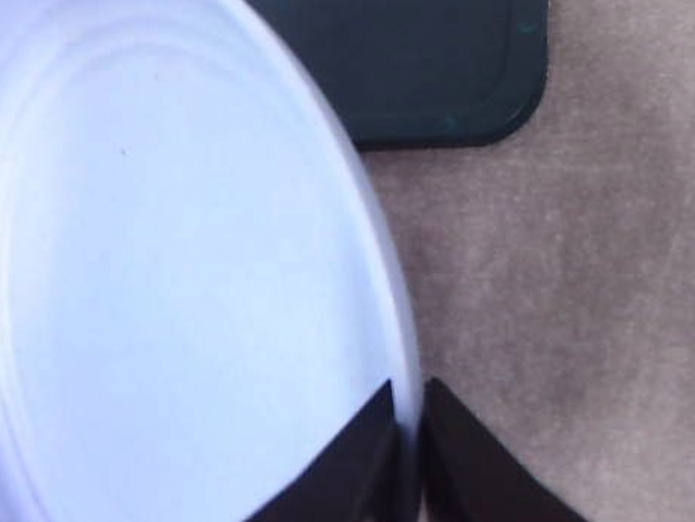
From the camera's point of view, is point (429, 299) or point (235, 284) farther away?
point (429, 299)
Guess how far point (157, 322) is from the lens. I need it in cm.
18.2 centimetres
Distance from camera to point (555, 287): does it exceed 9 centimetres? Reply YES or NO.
YES
